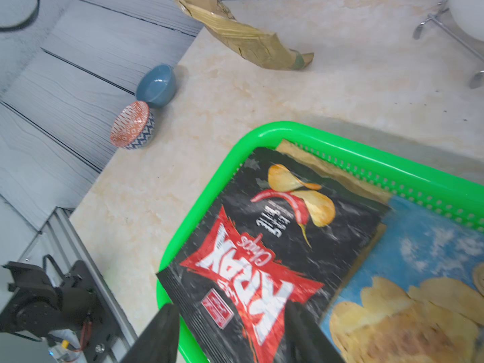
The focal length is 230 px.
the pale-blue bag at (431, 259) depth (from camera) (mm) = 173
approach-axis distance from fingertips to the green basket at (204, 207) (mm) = 180
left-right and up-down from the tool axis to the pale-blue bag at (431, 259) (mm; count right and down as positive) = (151, 41)
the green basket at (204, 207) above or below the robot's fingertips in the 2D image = above
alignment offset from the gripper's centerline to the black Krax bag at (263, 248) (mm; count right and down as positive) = (30, 73)
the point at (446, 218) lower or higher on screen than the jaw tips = higher
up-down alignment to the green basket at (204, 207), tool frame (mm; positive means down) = 74
